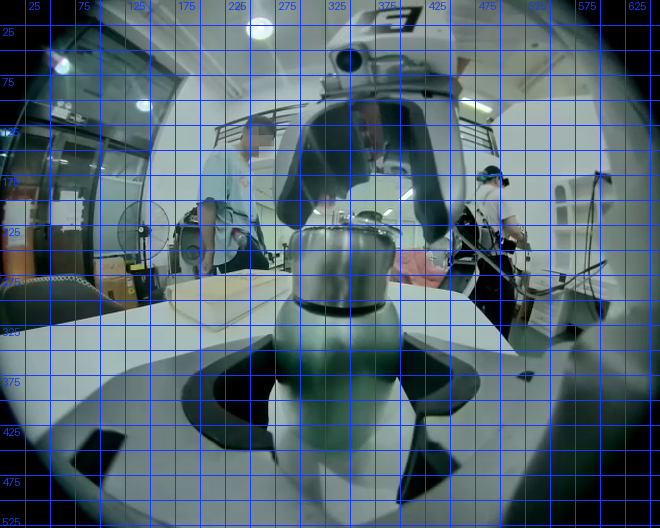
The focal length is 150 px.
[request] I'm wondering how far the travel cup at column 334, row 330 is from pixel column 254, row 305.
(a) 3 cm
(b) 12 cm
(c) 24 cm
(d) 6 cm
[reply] c
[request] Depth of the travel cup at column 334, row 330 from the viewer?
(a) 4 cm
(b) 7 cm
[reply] b
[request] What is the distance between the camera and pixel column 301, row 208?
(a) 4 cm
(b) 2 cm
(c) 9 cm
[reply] c
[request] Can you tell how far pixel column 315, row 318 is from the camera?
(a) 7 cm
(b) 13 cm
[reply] a
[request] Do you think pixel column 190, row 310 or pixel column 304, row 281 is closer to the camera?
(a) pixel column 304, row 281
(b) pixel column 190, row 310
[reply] a
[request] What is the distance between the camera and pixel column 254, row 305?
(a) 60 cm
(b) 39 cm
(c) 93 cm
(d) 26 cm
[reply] d
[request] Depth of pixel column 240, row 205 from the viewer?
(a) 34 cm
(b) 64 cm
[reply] b
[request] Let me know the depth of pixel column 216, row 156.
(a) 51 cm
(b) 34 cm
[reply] a
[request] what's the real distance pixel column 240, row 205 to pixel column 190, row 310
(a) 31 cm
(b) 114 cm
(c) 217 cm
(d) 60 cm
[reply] d
